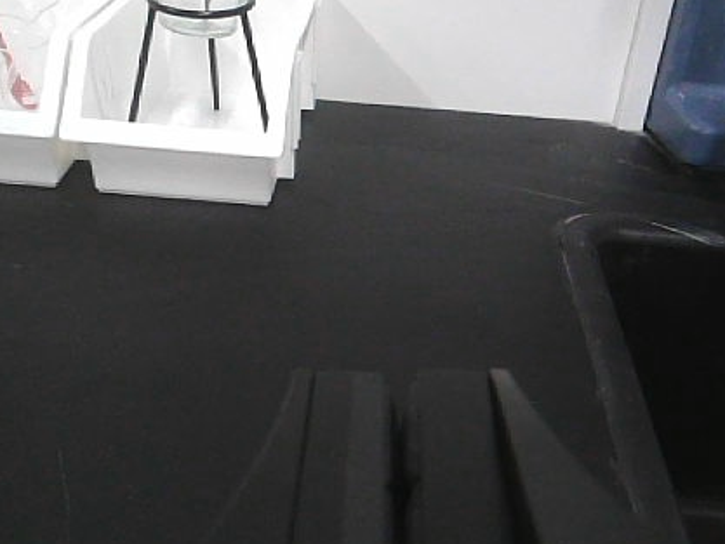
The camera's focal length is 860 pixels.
Check whether the distance from the camera to point (195, 378) is below 30 centimeters. (Y/N)
Answer:
N
Now determine: point (576, 226) or point (37, 277), which is farther from the camera?
Answer:
Point (576, 226)
Of point (435, 221) and point (19, 444), which sits deeper in the scene?
Answer:
Point (435, 221)
